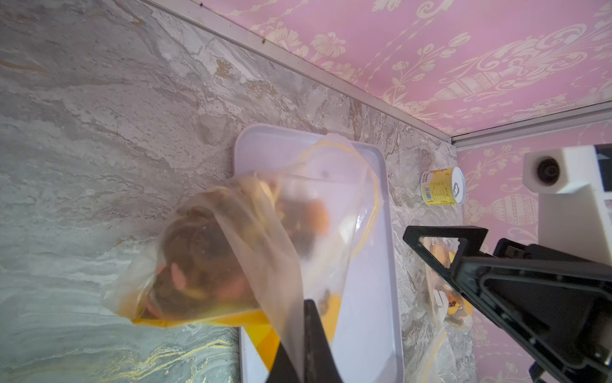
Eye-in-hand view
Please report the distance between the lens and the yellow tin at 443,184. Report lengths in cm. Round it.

44 centimeters

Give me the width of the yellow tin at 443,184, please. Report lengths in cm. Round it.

9 centimeters

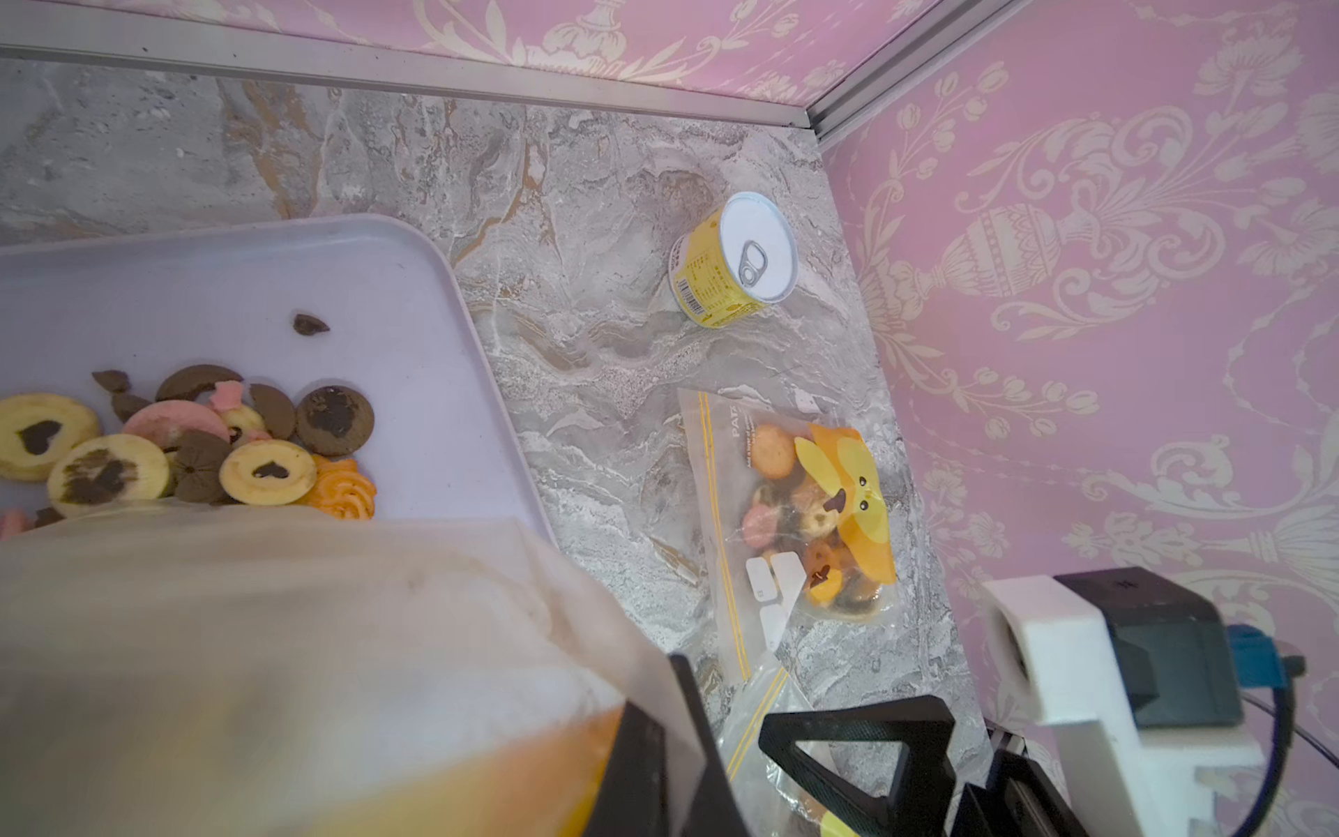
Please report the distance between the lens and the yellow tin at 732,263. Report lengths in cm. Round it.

31 centimeters

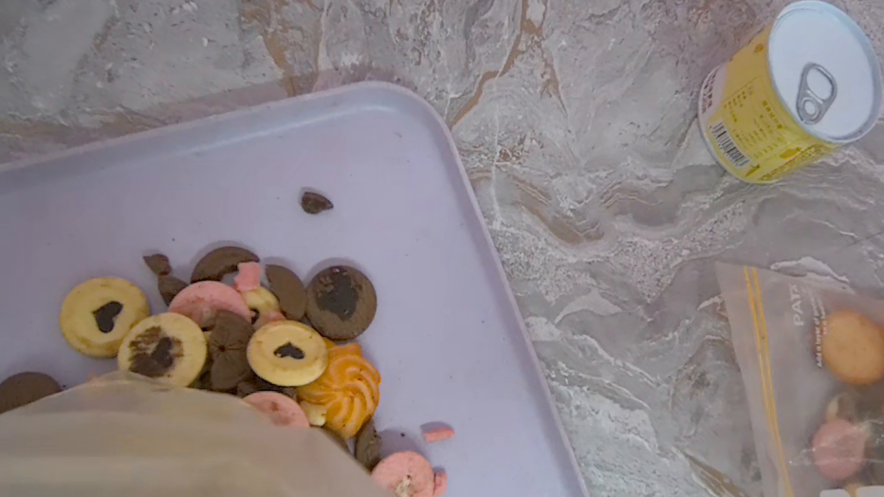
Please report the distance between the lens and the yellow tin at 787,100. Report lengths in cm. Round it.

32 centimeters

